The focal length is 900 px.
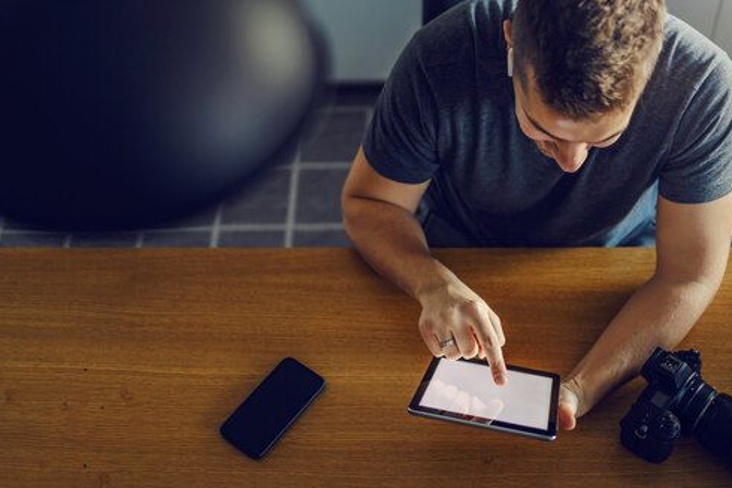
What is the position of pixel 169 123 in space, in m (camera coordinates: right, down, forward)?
(-0.10, -0.06, 0.45)

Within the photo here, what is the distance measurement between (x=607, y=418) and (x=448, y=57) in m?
0.52

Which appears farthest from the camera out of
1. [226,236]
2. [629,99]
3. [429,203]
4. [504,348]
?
[226,236]

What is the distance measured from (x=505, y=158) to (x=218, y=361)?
1.62 feet

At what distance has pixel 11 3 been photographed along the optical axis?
443 mm

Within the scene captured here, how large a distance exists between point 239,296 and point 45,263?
30 cm

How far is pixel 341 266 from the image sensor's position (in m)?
1.30

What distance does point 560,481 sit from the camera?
1.08m

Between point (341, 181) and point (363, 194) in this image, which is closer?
point (363, 194)

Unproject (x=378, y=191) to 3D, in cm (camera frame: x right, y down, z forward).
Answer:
(2, -8, 133)

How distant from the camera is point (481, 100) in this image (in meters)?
1.22

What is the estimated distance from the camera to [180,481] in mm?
1126

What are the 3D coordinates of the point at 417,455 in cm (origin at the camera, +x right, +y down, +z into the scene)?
(6, 26, 112)

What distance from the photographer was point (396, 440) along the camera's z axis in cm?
113

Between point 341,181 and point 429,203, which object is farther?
point 341,181

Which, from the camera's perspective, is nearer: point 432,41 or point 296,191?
point 432,41

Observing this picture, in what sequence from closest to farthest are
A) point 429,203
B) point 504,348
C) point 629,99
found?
point 629,99, point 504,348, point 429,203

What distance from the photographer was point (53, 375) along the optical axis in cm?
123

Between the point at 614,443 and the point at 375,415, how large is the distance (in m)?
0.30

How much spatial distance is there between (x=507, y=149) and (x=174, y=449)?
605mm

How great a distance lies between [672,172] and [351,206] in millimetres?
465

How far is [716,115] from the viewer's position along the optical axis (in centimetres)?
114

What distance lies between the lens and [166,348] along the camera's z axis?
4.08ft
